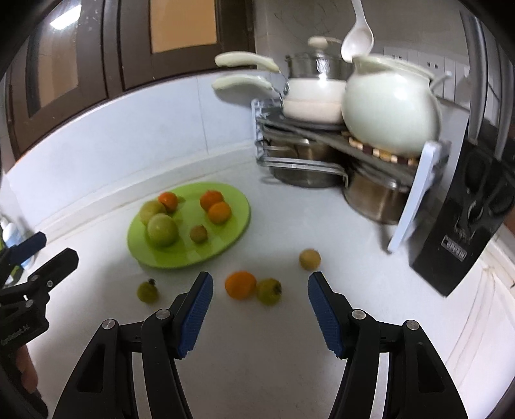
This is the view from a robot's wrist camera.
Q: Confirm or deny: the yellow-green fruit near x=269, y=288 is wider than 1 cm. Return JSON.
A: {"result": true}
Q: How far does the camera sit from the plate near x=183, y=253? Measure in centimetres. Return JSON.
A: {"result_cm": 26.7}
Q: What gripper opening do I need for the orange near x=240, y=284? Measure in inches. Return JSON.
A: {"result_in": 1.4}
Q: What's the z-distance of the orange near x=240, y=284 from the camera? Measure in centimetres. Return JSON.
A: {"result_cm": 21.0}
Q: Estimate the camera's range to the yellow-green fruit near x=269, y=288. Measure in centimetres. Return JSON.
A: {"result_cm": 20.4}
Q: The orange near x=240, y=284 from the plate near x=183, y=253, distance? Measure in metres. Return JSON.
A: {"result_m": 0.108}
